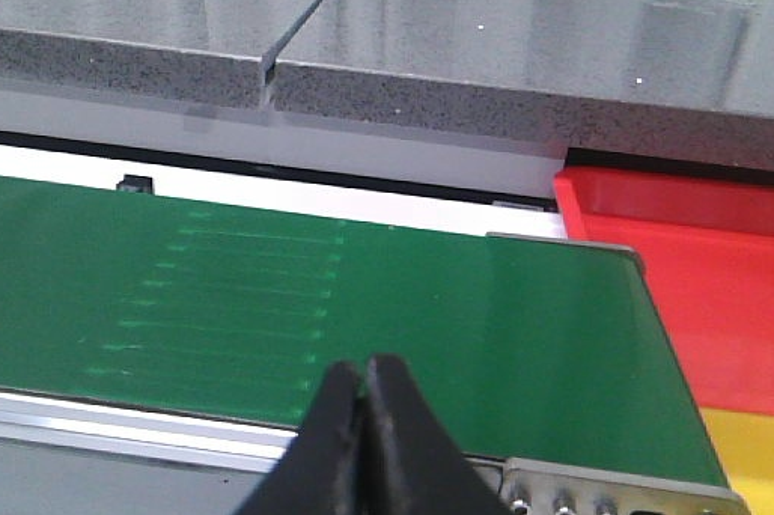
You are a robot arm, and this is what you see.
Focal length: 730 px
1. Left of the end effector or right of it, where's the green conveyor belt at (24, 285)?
left
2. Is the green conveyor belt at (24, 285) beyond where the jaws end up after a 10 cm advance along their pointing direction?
yep
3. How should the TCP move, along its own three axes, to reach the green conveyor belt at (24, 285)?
14.3 cm left, 6.6 cm down and 18.6 cm forward
